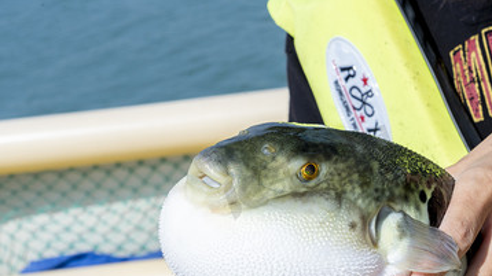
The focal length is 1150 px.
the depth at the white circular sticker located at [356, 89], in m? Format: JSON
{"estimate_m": 0.795}

